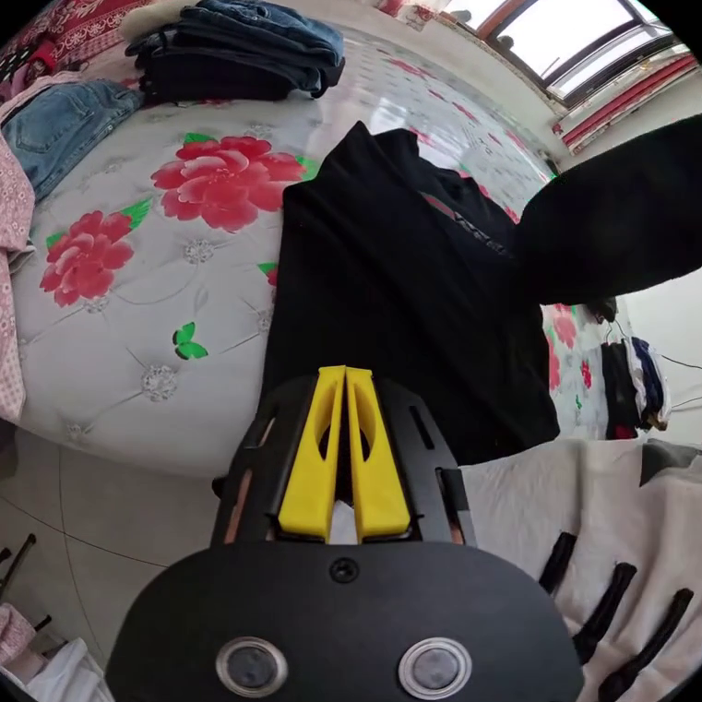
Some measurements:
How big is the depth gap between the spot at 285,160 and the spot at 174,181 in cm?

7.2

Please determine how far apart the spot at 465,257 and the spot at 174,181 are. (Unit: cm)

43.5

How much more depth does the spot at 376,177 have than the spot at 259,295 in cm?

9.9

